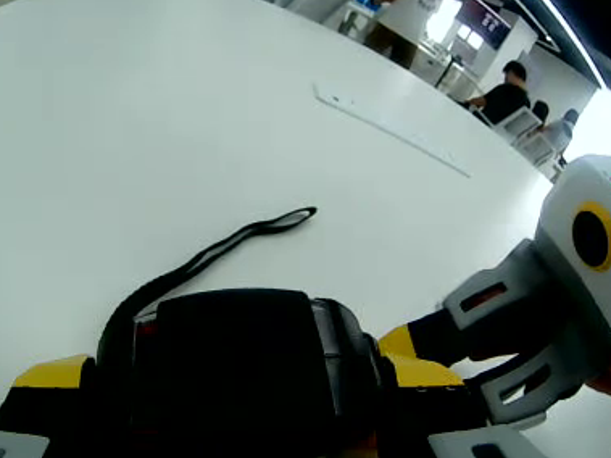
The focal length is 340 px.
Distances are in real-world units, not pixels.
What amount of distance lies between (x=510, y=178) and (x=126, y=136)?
820 mm

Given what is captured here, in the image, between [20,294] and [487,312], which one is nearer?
[20,294]

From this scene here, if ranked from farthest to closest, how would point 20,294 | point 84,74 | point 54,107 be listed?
point 84,74, point 54,107, point 20,294

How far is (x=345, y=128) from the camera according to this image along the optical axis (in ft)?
1.292

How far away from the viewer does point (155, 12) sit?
1.312 feet

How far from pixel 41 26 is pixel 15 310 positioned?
1.111 feet

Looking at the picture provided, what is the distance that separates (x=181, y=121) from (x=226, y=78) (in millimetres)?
120

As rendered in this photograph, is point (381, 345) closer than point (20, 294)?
No

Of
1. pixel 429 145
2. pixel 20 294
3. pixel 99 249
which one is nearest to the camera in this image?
pixel 20 294

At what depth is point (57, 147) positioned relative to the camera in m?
0.171

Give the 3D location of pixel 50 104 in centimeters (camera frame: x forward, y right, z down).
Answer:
(18.9, -18.6, -9.0)

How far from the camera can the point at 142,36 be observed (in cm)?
32.5

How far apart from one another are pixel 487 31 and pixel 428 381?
4.103m

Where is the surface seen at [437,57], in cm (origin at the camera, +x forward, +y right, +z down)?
(349.9, 164.4, -196.6)

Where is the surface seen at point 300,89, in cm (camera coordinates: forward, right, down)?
(41.5, -0.3, -17.8)

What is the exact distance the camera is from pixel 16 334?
0.101 metres

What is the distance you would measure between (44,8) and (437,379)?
51.8cm

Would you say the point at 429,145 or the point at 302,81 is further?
the point at 429,145

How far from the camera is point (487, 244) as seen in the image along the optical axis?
0.387 m

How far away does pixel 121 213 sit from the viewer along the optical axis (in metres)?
0.170

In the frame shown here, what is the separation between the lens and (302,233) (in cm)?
23.4

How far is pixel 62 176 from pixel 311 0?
1.069 metres

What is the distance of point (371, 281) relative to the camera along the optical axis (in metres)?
0.236
